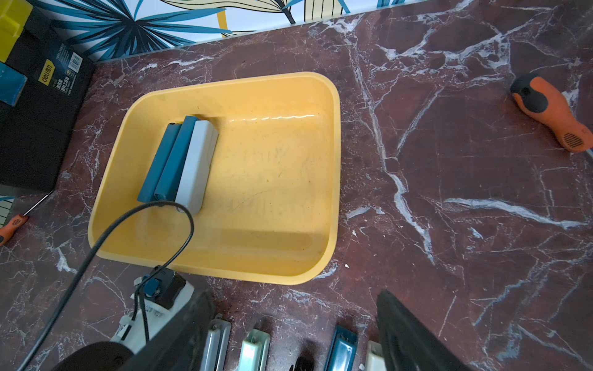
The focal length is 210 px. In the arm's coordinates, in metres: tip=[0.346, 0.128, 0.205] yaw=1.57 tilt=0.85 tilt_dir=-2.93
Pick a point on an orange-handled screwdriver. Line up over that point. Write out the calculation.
Orange-handled screwdriver: at (536, 89)
Spot straight below the gripper: (326, 280)
Gap right in the picture: about 0.261 m
Gap up in the picture: about 0.200 m
Picture right, in the arm's axes = (cos(yaw), sin(yaw)) = (cos(1.57), sin(1.57)) = (0.001, 1.000)
Picture up, in the arm's axes = (-sin(yaw), cos(yaw)) = (-1.000, 0.001)
Move = gap right * picture right + gap up * picture up = 0.261 * (0.001, 1.000) + 0.200 * (-1.000, 0.001) = (-0.200, 0.261) m
New position = tip + move = (0.346, 0.128) + (-0.200, 0.261) = (0.146, 0.389) m
Distance to move = sqrt((-0.200)^2 + 0.261^2) = 0.329 m
Lined up before the move (within 0.02 m)? 0.329 >= 0.02, so no
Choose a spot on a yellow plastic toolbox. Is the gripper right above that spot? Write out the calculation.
Yellow plastic toolbox: at (266, 218)
Spot straight below the gripper: (326, 280)
Gap right in the picture: about -0.083 m
Gap up in the picture: about 0.077 m
Picture right, in the arm's axes = (cos(yaw), sin(yaw)) = (cos(1.57), sin(1.57)) = (0.001, 1.000)
Picture up, in the arm's axes = (-sin(yaw), cos(yaw)) = (-1.000, 0.001)
Move = gap right * picture right + gap up * picture up = -0.083 * (0.001, 1.000) + 0.077 * (-1.000, 0.001) = (-0.077, -0.083) m
New position = tip + move = (0.346, 0.128) + (-0.077, -0.083) = (0.269, 0.045) m
Distance to move = sqrt((-0.077)^2 + (-0.083)^2) = 0.113 m
Lined up (within 0.02 m)? 0.113 >= 0.02, so no
